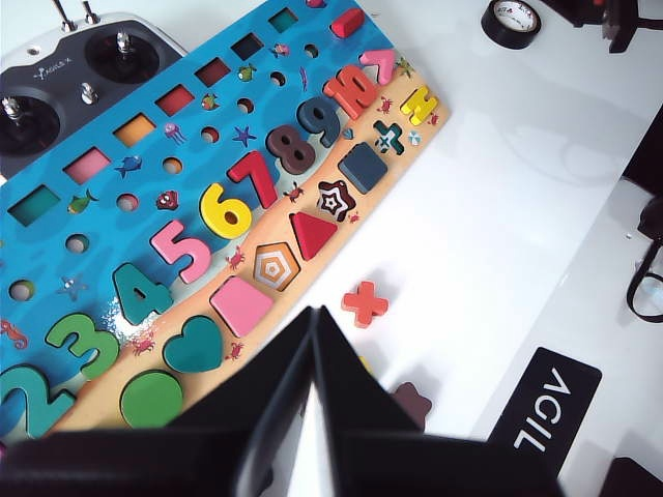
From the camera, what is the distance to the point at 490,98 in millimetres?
449

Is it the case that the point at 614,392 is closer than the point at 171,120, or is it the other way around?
the point at 171,120

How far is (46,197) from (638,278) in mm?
454

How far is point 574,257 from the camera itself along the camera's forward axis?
39.9cm

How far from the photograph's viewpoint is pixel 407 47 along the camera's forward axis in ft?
1.50

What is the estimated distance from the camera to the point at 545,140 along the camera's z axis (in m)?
0.44

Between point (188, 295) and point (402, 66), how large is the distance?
269 millimetres

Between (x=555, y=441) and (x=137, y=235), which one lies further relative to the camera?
(x=555, y=441)

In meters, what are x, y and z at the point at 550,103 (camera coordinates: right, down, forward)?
(0.207, -0.144, 0.465)

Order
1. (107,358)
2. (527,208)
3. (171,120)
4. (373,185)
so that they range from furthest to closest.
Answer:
(527,208) → (373,185) → (171,120) → (107,358)

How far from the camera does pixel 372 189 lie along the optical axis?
0.36 meters

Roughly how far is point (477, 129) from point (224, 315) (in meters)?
0.28

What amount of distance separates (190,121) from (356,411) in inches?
11.40

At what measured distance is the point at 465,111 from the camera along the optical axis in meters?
0.43

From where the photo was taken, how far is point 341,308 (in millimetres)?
327

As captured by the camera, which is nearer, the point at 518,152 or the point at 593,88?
the point at 518,152

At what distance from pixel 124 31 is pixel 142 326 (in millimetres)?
212

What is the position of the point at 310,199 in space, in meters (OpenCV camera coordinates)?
(-0.022, -0.037, 0.340)

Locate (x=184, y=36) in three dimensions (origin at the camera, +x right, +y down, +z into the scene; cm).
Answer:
(-12.2, -16.8, 37.2)

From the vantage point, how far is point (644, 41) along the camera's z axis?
547 mm

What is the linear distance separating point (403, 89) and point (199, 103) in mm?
175

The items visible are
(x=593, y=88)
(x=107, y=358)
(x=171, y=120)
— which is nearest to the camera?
(x=107, y=358)

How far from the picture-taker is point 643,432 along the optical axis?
1.164ft
